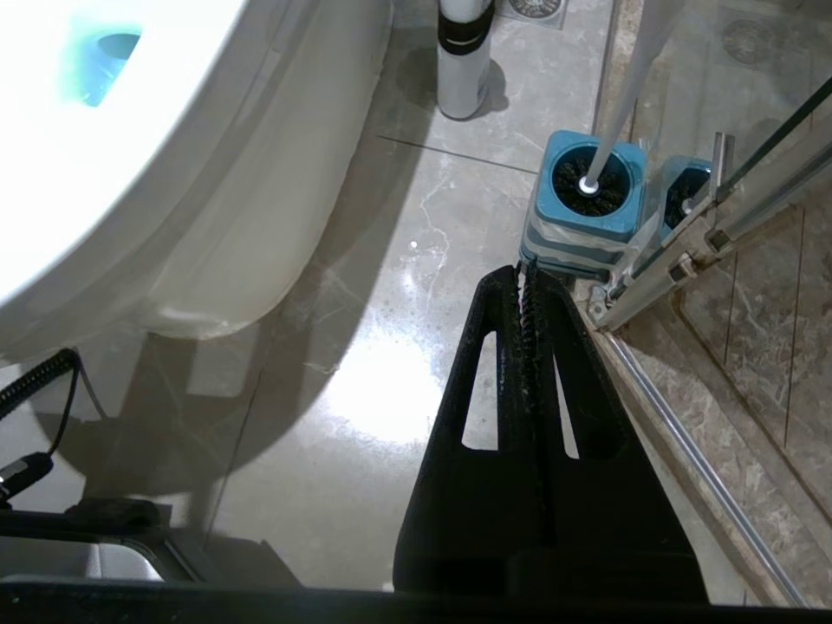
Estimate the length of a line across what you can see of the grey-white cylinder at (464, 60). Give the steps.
Actual size: about 6.3 cm
Endpoints: (437, 60), (490, 60)
Size in pixels = 490 - 437 = 53 px
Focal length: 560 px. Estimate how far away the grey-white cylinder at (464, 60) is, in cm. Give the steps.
Distance from the camera = focal length * actual size / size in pixels = 560 * 6.3 / 53 = 66.6 cm
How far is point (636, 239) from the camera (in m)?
0.54
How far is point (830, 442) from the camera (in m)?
0.65
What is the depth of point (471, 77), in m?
0.67
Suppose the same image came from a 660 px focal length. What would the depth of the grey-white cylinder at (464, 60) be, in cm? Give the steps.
Distance from the camera = focal length * actual size / size in pixels = 660 * 6.3 / 53 = 78.5 cm
